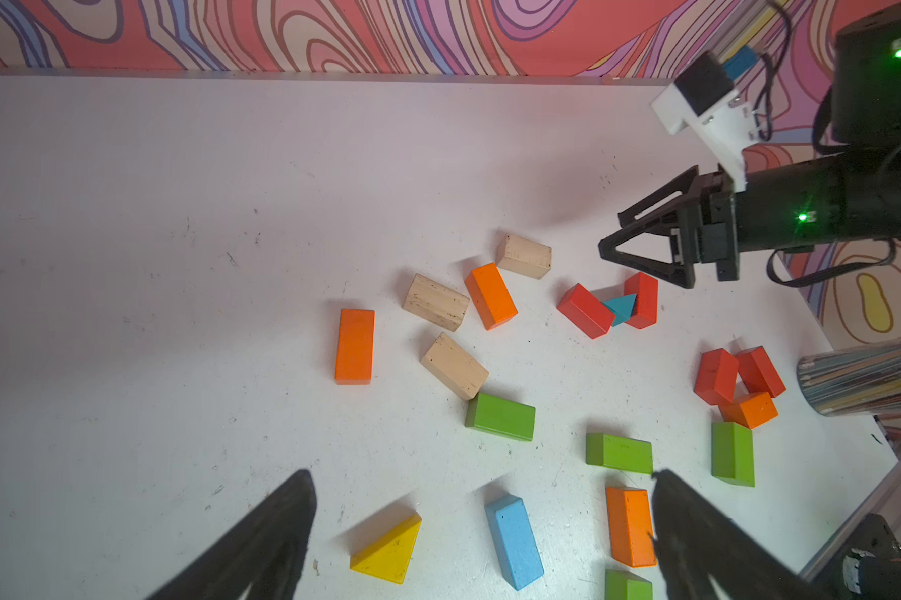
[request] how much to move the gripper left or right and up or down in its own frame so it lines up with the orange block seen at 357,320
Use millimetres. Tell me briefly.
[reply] Move 108 mm to the left and 66 mm down.
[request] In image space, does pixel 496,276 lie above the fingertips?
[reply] Yes.
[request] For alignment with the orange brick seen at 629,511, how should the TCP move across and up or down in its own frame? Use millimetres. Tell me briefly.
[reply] It's 145 mm to the right and 231 mm down.
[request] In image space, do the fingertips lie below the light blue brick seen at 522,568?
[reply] No.
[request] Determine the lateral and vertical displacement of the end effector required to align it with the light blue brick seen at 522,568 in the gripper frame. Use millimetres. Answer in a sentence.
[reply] It's 36 mm to the right and 227 mm down in the gripper's frame.
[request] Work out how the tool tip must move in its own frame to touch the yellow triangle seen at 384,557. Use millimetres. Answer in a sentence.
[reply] Go 71 mm to the left, 191 mm down and 82 mm forward.
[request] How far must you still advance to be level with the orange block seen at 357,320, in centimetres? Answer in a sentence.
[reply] Measured along the approach axis, the fingertips are short of the orange block seen at 357,320 by 20.0 cm.
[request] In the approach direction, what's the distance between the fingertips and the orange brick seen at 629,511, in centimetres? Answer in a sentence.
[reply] Along where the gripper points, the separation between its tips and the orange brick seen at 629,511 is 14.1 cm.
